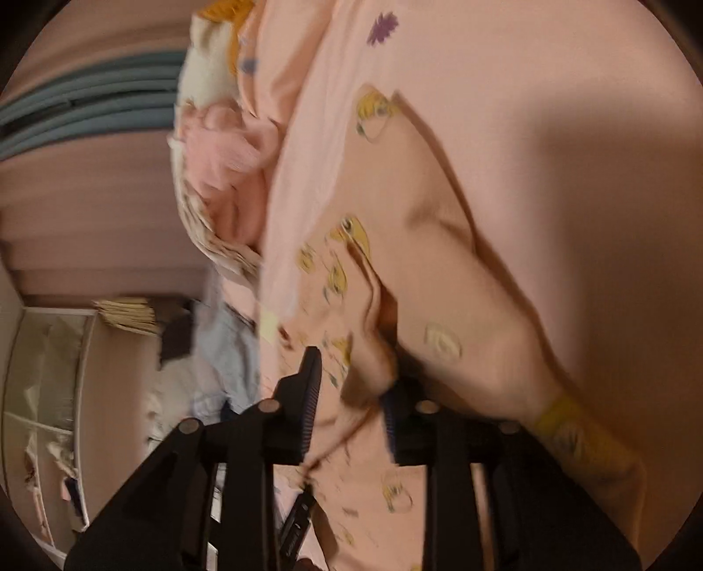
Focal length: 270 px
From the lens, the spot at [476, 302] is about 0.072 metres away.
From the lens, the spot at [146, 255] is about 1.168 metres away.
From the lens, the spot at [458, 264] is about 0.077 metres away.
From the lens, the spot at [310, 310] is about 0.184 metres away.
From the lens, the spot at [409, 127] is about 0.085 metres away.
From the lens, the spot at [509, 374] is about 0.065 metres away.
